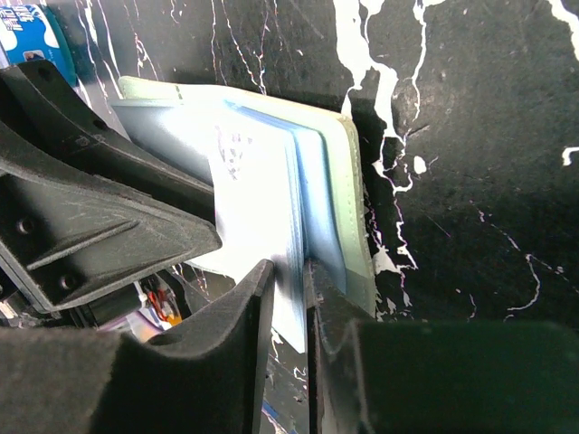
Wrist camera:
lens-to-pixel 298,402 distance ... 9.3 inches
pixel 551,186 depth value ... 3.1 inches
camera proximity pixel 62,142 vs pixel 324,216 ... pixel 324,216
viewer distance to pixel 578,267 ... 3.2 inches
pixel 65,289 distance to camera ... 7.0 inches
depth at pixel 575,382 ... 1.2 inches
